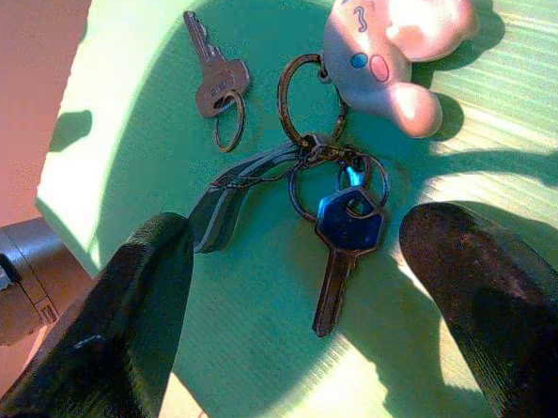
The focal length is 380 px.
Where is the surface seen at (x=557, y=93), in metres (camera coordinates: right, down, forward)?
(0.067, -0.028, 0.090)

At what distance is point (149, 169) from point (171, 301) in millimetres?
114

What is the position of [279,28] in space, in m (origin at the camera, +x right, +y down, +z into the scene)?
(0.000, -0.068, 0.141)

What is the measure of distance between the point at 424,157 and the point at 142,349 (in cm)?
8.4

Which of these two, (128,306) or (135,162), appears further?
(135,162)

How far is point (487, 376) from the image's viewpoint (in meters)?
0.075

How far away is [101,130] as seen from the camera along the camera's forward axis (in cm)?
20.8

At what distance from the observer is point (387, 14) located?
96 millimetres

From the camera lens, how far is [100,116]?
0.209 meters

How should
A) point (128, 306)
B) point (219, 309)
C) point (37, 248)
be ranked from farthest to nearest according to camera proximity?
point (37, 248) → point (219, 309) → point (128, 306)

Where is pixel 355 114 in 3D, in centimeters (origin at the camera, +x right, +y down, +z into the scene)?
(2.3, -2.9, 11.6)

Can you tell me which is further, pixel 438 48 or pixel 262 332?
pixel 262 332

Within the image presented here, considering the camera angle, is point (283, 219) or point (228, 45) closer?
point (283, 219)

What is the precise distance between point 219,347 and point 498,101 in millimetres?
117

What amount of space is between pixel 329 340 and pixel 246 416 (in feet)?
0.138

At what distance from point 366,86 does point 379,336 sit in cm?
6.9

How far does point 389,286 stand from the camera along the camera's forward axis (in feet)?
0.353

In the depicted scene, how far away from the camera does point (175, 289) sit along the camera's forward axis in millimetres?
84

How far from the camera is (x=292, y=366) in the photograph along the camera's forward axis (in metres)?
0.121

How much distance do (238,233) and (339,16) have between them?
77mm

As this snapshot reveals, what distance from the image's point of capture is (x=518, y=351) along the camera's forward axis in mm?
64

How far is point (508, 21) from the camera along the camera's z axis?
0.316 ft

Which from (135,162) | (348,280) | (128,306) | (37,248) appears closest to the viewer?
(128,306)
